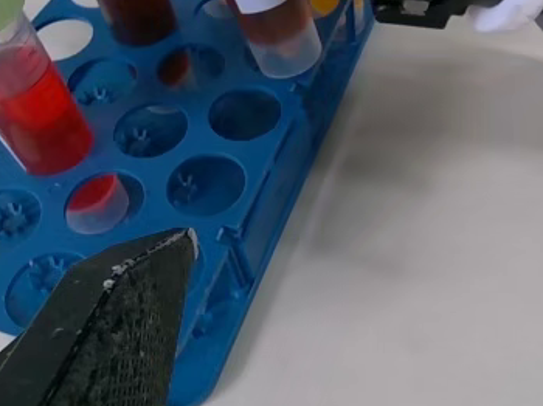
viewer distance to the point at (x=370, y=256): 246 mm
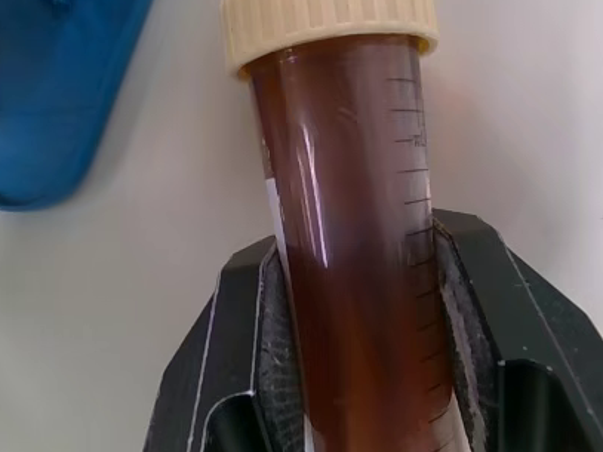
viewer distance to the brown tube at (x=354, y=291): 84 mm
